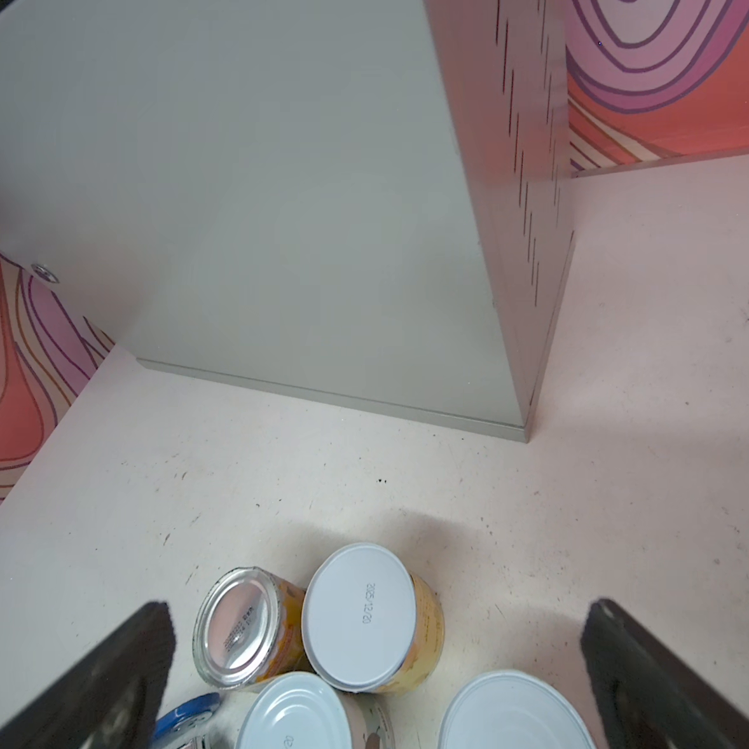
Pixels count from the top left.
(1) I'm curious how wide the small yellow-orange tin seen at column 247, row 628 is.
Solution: 7 cm.
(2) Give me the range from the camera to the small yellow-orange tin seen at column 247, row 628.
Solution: 26 cm.
